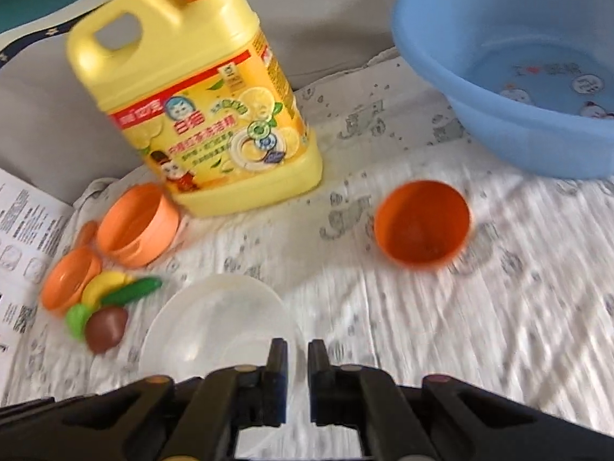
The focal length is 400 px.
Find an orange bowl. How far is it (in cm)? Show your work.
Location: (424, 220)
Edges: (374, 224), (471, 224)
Size in pixels = 471 - 374 = 97 px
Physical size ≈ 6.6 cm
Distance from the camera = focal length × physical size / size in pixels = 400 × 6.6 / 97 = 27.2 cm
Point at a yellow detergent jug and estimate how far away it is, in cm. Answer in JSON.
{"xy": [199, 93], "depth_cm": 27.7}
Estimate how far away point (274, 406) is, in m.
0.10
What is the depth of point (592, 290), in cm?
21.0
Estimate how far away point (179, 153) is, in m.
0.33
